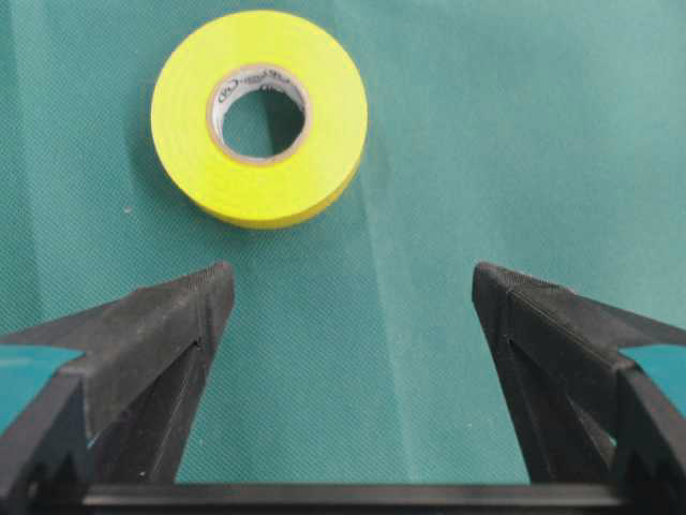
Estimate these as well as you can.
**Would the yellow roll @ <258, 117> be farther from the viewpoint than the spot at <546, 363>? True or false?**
true

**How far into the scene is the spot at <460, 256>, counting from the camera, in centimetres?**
Its depth is about 24.6 centimetres.

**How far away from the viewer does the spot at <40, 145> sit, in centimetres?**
Roughly 25.1 centimetres from the viewpoint.

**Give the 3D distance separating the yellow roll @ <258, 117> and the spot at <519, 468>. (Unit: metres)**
They're about 0.156 metres apart.

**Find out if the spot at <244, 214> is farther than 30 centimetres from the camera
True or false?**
false

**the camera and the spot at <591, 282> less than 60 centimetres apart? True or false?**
true

